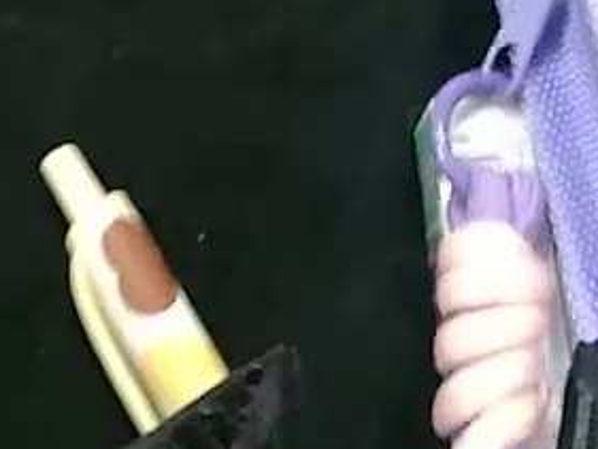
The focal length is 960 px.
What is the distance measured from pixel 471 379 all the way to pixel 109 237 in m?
0.058

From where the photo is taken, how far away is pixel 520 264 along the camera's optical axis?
0.139m

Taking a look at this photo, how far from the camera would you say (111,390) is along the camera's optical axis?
6.09 inches

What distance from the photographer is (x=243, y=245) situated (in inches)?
6.33

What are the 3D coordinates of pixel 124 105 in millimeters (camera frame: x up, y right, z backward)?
(20, -29, -165)

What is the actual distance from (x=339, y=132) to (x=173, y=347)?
0.047 metres

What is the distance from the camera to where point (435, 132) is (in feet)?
0.491

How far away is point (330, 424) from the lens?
6.09 inches

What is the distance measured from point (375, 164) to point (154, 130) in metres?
0.037

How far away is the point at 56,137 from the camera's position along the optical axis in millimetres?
163

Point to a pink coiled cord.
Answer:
(492, 396)

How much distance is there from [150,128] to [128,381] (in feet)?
0.142

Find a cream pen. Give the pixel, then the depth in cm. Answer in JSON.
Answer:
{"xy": [160, 343], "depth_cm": 14.6}

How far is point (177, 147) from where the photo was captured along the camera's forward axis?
16.4 cm

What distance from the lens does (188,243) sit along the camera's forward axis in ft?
0.526

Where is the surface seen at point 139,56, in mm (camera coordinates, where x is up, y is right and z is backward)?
(28, -27, -167)
